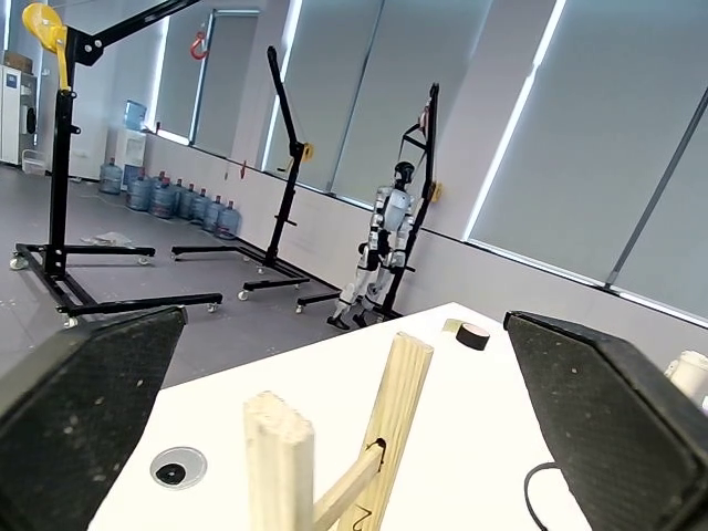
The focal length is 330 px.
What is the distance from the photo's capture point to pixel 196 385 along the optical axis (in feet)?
1.668

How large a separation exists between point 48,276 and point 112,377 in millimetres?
2392

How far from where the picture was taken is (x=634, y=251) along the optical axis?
2077 millimetres

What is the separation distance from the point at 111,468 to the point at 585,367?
0.100 m

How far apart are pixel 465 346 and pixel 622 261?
5.908ft

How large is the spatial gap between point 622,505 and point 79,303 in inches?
89.63

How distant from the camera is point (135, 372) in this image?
0.255 feet

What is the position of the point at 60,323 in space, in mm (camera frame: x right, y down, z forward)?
(-1457, 168, 1669)

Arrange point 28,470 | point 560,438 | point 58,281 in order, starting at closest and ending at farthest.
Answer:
1. point 28,470
2. point 560,438
3. point 58,281

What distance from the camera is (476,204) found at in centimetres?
249.8

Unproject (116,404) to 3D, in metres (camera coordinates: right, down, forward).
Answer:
(-0.050, 0.024, 0.071)

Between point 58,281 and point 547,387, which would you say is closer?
point 547,387

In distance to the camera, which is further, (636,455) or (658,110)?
(658,110)

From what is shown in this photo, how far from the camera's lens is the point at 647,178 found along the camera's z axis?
2.007 m

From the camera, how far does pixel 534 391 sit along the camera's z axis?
85mm

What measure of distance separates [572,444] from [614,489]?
0.010 metres

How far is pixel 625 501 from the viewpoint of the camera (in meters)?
0.060

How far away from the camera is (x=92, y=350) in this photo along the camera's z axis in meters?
0.064

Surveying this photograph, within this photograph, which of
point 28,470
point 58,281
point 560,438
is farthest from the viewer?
point 58,281

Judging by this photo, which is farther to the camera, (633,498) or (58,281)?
(58,281)

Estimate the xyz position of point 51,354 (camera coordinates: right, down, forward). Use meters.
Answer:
(-0.054, 0.012, 0.060)

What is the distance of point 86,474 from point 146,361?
0.026m

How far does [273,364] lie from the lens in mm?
619
